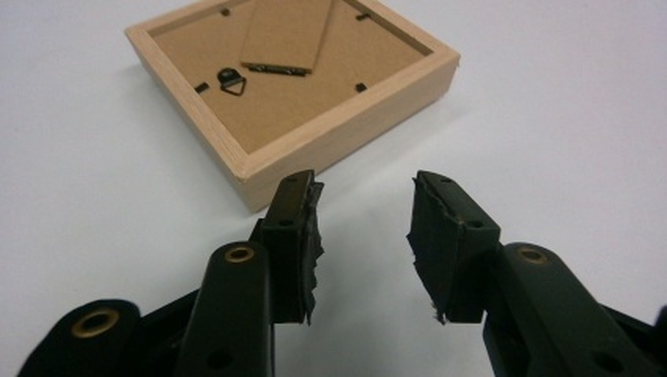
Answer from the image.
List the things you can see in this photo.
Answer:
A wooden picture frame lying face down, a pair of black gripper jaws and a pale, plain surface.
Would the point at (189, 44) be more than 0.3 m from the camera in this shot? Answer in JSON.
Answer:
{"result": false}
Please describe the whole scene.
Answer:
A light wooden picture frame lies face down on a plain pale surface, showing its brown backing board, folded stand and metal hanger. In the foreground, two black gripper jaws with ragged-edged pads are held open.
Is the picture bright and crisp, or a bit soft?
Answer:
It's a bit soft and grainy, with dull, uneven lighting.
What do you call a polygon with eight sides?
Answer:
An octagon
